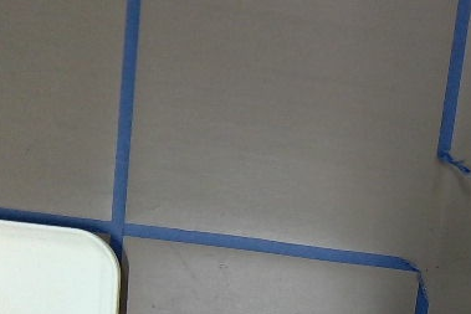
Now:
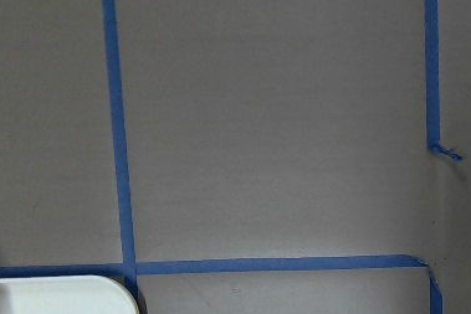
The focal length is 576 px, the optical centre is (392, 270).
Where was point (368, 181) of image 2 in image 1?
[373, 179]
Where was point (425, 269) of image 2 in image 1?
[416, 275]
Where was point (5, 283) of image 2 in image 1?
out of view
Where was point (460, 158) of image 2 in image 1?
[468, 171]
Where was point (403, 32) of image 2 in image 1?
[431, 37]
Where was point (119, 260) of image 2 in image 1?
[108, 217]
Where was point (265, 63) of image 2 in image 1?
[288, 44]
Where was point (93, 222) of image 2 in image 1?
[87, 175]
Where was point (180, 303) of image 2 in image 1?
[164, 271]
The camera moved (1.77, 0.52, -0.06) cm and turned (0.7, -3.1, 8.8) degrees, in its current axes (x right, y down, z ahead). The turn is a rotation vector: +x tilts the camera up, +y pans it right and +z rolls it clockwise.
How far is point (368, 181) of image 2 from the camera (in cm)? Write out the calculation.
Same point in image 1: (373, 179)
Lens distortion: small
Without the rotation = (373, 179) rotated by (-0.7, 3.1, -8.8) degrees = (391, 188)
Parallax in x = 391 - 368 = 23 px
Pixels from centre = 391 - 392 = -1 px
Depth = (focal length * move right - pixels from centre * move ahead) / parallax = (576 * 1.77 - (-1) * (-0.06)) / 23 = (1019.52 - 0.06) / 23 = 1019.46 / 23 = 44.3 cm
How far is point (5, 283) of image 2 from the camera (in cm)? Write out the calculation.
Same point in image 1: out of view, so can't triangulate
Estimated depth: about 45.4 cm
